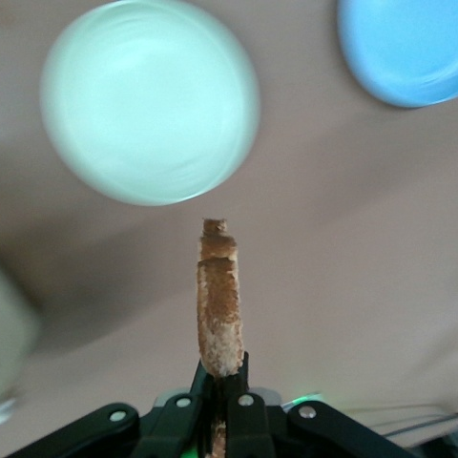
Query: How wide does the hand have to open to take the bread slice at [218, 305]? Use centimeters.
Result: 1.7 centimetres
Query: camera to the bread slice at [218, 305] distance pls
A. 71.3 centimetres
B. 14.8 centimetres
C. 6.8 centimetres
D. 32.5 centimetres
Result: B. 14.8 centimetres
